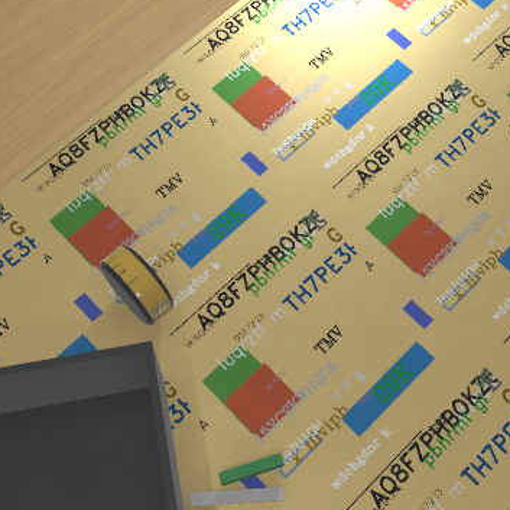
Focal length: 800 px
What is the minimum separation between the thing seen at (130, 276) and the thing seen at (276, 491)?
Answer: 17.3cm
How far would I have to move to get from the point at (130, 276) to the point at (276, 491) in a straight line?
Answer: 26.0cm
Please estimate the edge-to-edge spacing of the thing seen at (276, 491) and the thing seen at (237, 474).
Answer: 0.5cm
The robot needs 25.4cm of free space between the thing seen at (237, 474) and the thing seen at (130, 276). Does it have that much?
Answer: no
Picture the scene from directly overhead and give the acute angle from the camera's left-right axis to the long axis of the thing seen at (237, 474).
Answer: 18 degrees
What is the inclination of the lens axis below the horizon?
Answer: 69 degrees
